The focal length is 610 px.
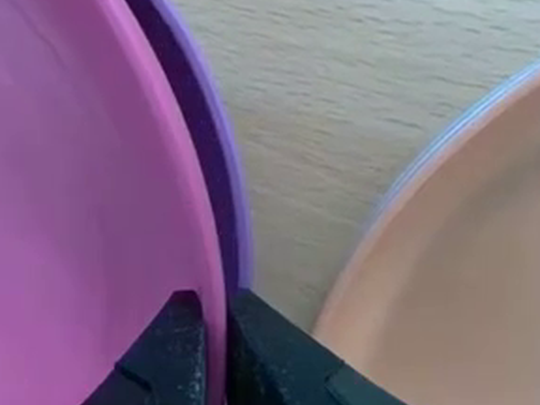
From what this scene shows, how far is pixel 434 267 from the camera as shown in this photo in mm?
121

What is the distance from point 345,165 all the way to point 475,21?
0.039 m

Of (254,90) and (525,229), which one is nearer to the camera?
(525,229)

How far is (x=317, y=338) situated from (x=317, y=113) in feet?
0.179

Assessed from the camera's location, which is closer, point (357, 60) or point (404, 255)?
point (404, 255)

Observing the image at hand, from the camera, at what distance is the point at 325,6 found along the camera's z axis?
0.460 feet

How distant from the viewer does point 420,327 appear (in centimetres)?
12.4

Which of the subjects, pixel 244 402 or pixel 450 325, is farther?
pixel 450 325

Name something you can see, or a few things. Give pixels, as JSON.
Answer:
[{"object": "purple plate", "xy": [190, 98]}]

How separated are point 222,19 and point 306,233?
0.055 metres

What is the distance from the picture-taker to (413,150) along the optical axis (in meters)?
0.142

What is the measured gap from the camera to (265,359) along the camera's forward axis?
0.256ft

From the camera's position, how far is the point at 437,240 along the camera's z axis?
0.118 meters

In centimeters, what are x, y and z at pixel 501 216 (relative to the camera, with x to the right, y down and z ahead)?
(4.0, 0.3, 11.8)

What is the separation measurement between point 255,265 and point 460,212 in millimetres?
52

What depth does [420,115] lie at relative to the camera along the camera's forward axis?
5.52 inches

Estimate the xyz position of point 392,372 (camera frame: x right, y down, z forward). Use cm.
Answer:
(2.3, 3.4, 12.6)

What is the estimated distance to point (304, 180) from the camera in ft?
0.482
